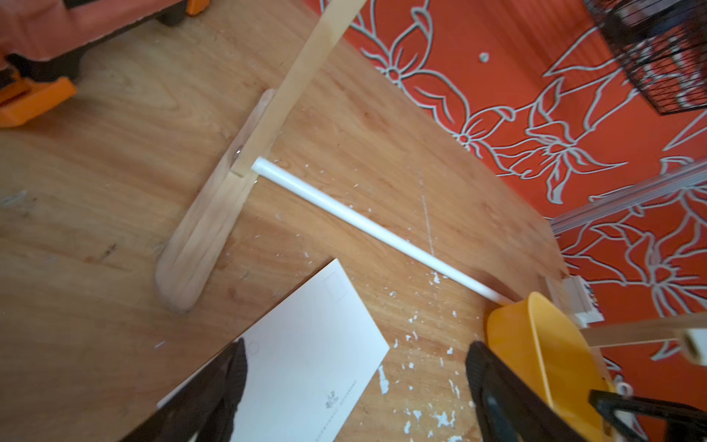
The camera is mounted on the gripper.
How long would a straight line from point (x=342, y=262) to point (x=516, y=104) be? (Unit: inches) Roughly 21.2 inches.
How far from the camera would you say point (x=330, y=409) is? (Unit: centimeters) 17.8 centimeters, roughly.
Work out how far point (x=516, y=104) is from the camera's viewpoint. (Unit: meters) About 0.540 meters from the camera.
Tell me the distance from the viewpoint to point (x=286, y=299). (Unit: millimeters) Point (x=286, y=299) sits about 192 millimeters away.
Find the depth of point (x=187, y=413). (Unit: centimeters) It's 6.4 centimeters away.
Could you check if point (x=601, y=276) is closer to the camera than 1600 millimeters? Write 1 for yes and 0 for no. 1
